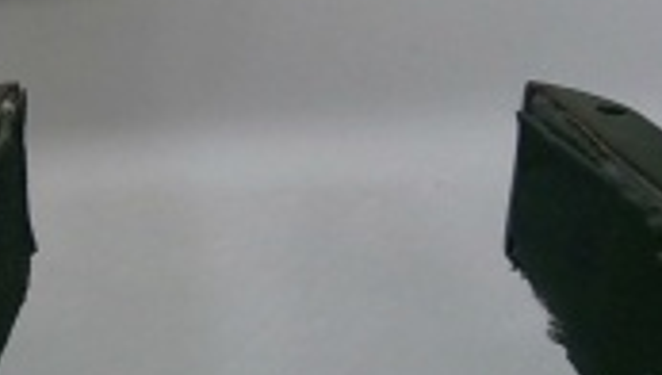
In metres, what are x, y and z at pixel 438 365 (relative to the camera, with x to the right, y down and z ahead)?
(0.020, 0.034, 0.173)

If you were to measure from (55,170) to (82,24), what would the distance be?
5.5 cm

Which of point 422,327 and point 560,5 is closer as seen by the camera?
point 422,327

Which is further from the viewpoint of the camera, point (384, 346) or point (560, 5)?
point (560, 5)

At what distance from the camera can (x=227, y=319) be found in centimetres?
18.2

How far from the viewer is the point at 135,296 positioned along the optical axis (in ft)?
0.62

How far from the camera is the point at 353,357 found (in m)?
0.17

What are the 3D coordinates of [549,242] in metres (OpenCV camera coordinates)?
(0.023, 0.006, 0.095)

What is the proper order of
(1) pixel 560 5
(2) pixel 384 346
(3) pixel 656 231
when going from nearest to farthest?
(3) pixel 656 231
(2) pixel 384 346
(1) pixel 560 5

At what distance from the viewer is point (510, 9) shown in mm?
224

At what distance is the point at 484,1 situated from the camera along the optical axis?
22.7 centimetres

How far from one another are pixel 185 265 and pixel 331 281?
3.3 centimetres

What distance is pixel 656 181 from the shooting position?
82 millimetres

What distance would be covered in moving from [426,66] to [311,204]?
49 mm

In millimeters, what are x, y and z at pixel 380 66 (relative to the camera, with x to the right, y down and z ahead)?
(12, -31, 218)

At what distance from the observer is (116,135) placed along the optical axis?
21.6 centimetres

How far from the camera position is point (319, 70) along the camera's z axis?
0.721ft

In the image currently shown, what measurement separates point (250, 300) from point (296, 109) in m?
0.05

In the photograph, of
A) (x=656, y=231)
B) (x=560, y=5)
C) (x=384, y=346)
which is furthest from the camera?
(x=560, y=5)

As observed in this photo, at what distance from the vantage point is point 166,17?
0.24 metres

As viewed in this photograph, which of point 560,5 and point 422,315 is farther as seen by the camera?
point 560,5

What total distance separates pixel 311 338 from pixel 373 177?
0.137ft

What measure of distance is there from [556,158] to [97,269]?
12.9 centimetres
